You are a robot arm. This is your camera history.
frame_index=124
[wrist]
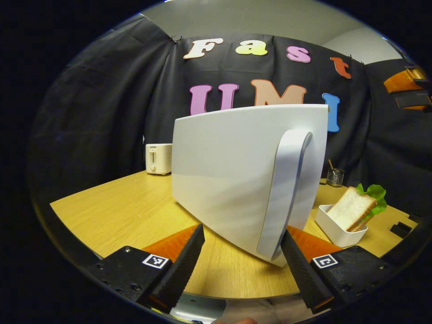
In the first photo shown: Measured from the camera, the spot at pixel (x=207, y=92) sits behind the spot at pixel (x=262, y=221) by 64.4 centimeters.
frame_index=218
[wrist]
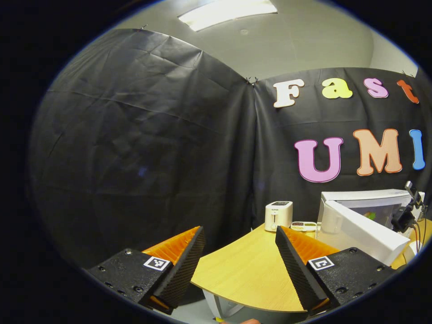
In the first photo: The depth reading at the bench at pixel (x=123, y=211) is 28.7 centimeters.
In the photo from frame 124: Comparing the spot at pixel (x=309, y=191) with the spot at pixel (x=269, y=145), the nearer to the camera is the spot at pixel (x=309, y=191).
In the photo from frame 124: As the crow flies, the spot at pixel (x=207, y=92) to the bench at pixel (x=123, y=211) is 81.4 centimeters.
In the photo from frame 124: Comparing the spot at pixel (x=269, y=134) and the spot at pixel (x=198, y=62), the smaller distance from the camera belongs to the spot at pixel (x=269, y=134).
